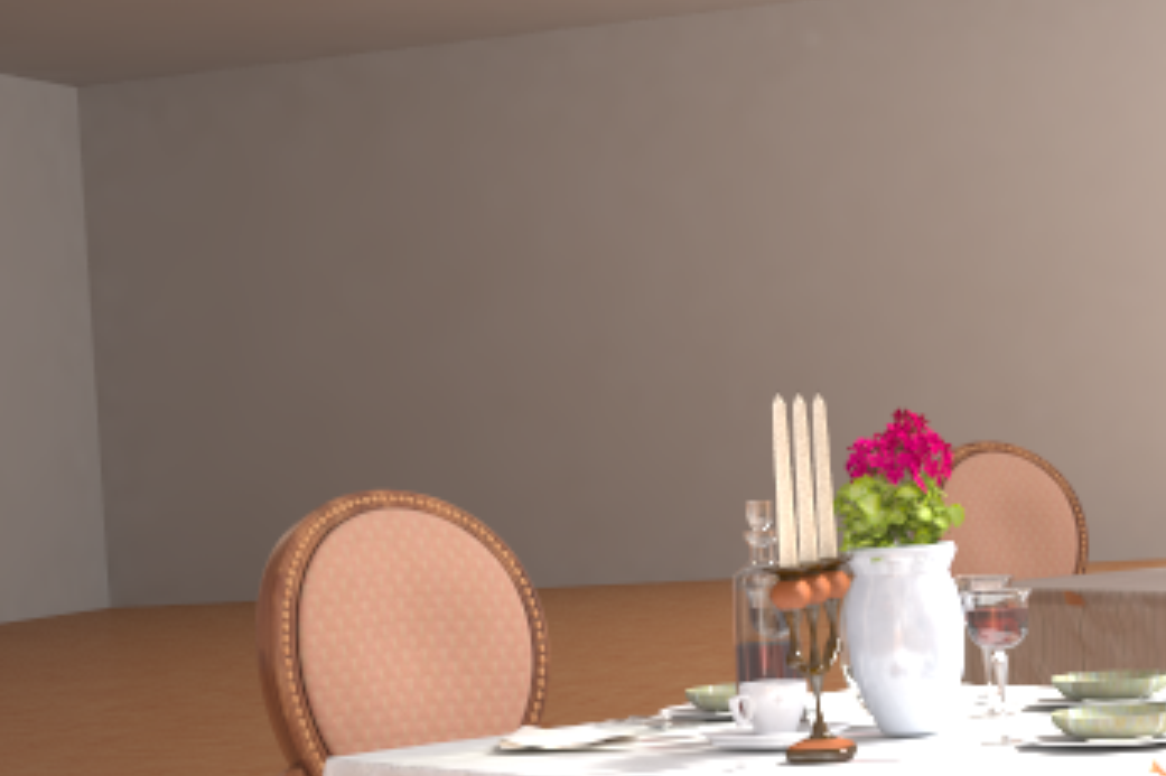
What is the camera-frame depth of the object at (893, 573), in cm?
276.8
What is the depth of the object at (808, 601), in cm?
260.5
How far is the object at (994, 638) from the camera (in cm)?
287.2
